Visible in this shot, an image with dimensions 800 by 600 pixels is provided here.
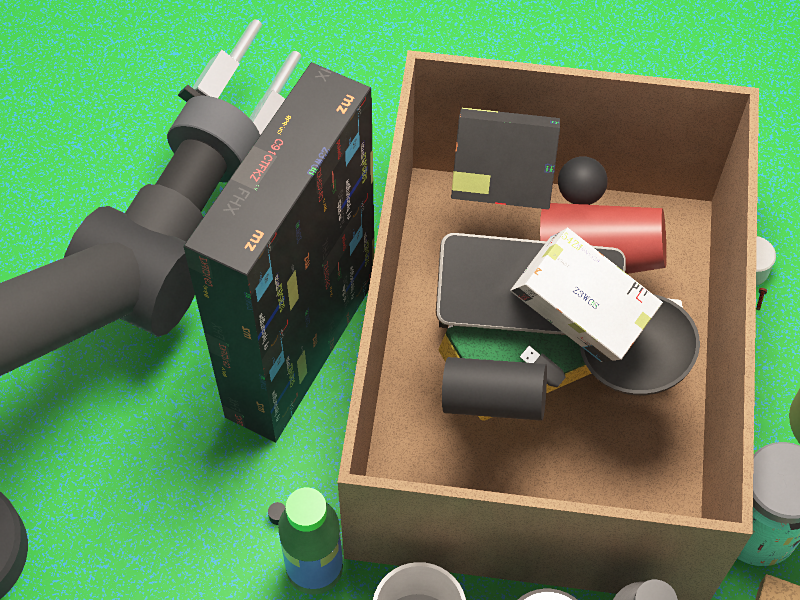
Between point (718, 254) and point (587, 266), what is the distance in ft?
0.769

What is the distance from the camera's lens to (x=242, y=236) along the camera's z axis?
40.01 inches

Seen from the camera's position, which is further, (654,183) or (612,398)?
(654,183)

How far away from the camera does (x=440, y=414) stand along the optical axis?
1267 mm

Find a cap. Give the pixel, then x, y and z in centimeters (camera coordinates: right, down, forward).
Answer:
(275, 512), at (-10.4, 17.7, 121.2)

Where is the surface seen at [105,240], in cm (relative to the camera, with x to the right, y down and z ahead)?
(-24.2, -4.9, 119.6)

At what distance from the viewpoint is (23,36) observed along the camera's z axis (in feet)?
4.822

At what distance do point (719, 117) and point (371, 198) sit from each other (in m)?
0.315

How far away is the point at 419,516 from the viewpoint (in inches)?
43.18

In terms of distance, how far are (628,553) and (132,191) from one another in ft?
1.928

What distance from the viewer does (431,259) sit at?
134.3 centimetres

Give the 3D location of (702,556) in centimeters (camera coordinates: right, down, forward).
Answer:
(22.7, 19.3, 109.2)

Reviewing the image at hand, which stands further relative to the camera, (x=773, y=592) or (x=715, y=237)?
(x=715, y=237)

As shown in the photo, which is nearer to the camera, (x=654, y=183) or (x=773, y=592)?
(x=773, y=592)

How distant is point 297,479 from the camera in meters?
1.240

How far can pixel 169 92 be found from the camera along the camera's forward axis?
4.714 feet

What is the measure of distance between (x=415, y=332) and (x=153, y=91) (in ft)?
1.223

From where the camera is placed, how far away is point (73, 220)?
1.364m

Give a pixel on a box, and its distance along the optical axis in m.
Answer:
(288, 250), 1.062 m
